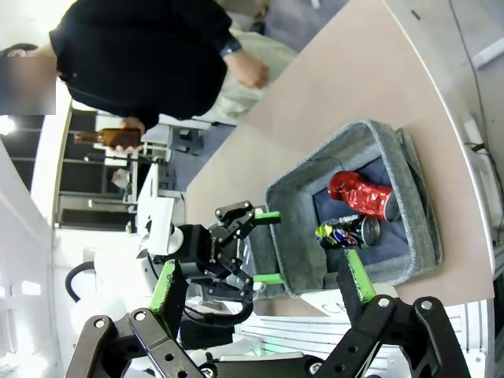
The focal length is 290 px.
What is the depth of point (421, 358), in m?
0.077
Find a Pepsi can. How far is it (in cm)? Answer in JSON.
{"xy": [349, 232], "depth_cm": 43.5}
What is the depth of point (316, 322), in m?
0.728
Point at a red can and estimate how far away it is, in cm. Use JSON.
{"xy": [361, 194], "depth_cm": 41.7}
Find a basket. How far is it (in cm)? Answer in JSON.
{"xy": [421, 229], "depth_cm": 31.1}
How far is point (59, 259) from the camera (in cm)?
440.0
